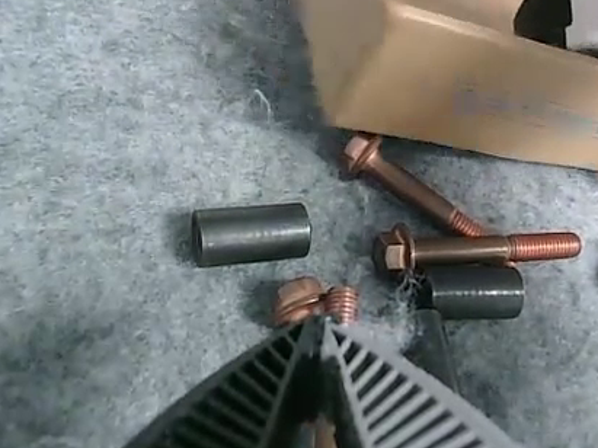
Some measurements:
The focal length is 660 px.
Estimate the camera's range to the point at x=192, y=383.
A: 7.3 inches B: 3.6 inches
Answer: A: 7.3 inches
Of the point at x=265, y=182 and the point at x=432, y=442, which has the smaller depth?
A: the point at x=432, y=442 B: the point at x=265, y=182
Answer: A: the point at x=432, y=442
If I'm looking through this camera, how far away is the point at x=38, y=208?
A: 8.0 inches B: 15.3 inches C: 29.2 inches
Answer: A: 8.0 inches
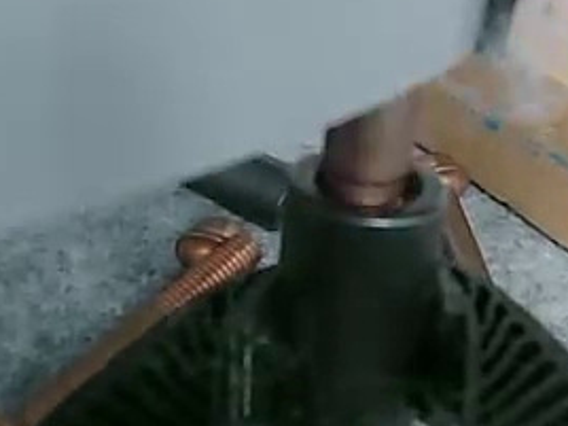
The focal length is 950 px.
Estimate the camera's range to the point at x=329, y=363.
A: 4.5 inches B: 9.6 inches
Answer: A: 4.5 inches
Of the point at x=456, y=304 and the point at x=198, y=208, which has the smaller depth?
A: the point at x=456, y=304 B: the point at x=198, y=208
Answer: A: the point at x=456, y=304
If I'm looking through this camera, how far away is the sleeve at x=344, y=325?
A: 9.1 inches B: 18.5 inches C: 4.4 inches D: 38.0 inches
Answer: C: 4.4 inches
